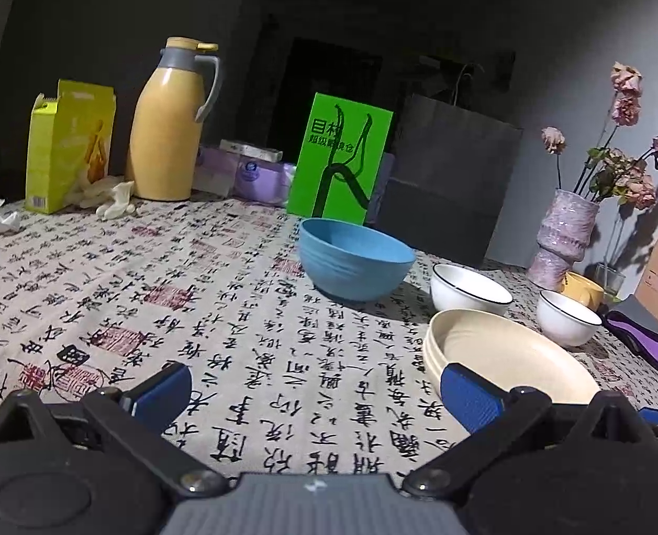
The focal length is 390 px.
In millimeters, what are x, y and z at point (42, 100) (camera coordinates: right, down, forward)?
(-425, -252, 428)

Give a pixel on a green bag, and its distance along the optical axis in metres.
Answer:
[340,163], 0.832 metres

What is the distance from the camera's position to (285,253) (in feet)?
1.956

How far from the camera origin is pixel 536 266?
89.0cm

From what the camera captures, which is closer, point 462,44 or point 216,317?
point 216,317

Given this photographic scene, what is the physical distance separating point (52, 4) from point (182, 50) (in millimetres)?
2917

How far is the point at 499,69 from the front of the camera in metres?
2.433

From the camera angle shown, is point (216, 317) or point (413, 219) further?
point (413, 219)

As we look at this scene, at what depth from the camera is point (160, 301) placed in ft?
1.163

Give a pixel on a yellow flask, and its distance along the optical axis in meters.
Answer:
[170,131], 0.649 meters

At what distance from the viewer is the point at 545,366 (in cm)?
38.5

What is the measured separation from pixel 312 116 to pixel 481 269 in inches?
19.99

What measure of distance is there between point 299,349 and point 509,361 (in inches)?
8.87

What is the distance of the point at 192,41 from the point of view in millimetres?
620

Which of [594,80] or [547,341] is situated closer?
[547,341]

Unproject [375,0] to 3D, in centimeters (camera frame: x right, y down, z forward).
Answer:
(55.5, -304.2, 369.1)

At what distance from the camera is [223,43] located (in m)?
2.617

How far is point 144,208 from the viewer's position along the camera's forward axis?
623 mm

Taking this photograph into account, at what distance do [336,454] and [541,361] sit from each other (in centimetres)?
28.3
